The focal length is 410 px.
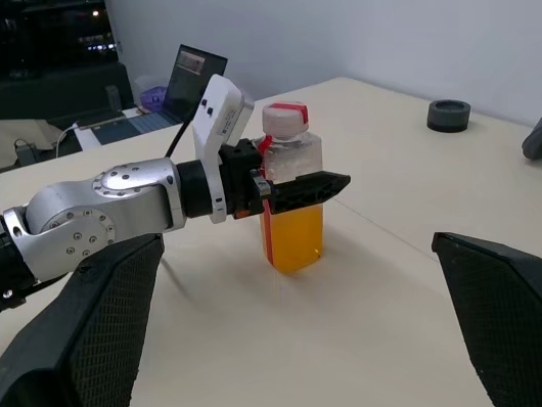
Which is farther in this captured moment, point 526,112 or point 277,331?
point 526,112

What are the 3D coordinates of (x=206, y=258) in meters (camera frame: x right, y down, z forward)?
(-0.068, 0.057, 0.416)

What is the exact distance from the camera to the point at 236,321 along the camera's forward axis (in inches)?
13.57

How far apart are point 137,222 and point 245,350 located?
0.436 ft

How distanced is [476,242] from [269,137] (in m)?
0.243

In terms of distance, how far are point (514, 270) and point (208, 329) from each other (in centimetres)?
29.8

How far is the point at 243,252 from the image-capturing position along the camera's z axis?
0.423 m

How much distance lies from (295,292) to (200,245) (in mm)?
123

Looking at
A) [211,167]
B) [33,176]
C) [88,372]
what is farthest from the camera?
[33,176]

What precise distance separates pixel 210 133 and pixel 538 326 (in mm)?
250

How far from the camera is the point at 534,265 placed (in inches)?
2.93

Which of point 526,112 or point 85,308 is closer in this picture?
point 85,308

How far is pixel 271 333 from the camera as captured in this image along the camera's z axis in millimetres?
333

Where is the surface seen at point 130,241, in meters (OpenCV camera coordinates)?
(-0.032, 0.009, 0.089)

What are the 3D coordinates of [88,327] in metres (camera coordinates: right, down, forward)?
(-0.029, 0.019, 0.061)

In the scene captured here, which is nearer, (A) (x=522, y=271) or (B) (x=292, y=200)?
(A) (x=522, y=271)

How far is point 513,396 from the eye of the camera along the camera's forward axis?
0.238 ft

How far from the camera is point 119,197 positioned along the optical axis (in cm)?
28.0

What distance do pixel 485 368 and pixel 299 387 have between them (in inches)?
9.22

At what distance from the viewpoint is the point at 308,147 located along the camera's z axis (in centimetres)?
32.9

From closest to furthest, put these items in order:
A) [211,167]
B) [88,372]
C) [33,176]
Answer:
[88,372]
[211,167]
[33,176]

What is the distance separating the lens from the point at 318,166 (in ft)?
1.129

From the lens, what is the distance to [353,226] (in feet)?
1.480
